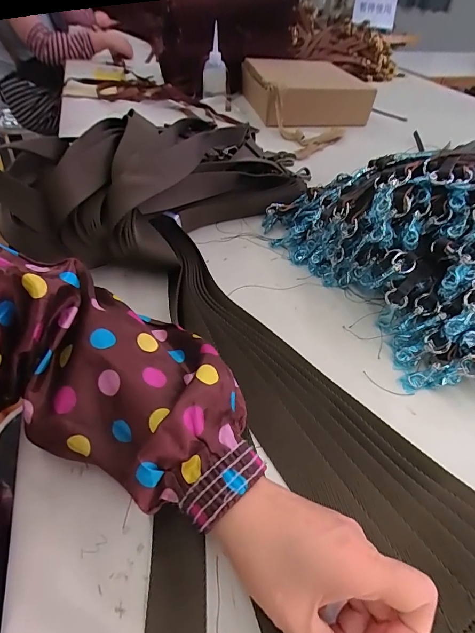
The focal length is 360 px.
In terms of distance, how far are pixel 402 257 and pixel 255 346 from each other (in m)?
0.184

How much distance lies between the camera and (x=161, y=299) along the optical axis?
0.469 metres

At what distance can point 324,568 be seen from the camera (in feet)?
0.616

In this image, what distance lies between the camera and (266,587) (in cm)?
19.4

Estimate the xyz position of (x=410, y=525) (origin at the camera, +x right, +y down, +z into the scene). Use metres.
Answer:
(0.119, 0.144, 0.250)

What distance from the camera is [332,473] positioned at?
27.5 cm

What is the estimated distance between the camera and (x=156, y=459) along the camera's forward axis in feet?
0.691

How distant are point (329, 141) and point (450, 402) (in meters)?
0.626

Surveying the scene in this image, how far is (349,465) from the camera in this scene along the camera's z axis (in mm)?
274

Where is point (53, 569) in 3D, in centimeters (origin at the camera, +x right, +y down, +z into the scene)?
(-11.6, 15.9, 22.8)

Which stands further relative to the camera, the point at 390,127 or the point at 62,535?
the point at 390,127

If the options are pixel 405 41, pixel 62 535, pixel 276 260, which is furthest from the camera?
pixel 405 41

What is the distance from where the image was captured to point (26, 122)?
1.553 metres

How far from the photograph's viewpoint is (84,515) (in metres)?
0.253

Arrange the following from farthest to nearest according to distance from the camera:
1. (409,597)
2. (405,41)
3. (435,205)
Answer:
(405,41) → (435,205) → (409,597)

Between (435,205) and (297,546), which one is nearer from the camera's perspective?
(297,546)

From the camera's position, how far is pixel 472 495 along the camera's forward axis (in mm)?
259

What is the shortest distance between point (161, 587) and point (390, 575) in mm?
138

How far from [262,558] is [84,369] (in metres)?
0.158

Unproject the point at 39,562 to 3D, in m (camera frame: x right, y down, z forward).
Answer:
(-0.126, 0.156, 0.231)

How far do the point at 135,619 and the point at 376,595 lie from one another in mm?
139

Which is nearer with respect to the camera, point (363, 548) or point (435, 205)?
point (363, 548)

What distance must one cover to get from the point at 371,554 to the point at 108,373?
18.6 centimetres
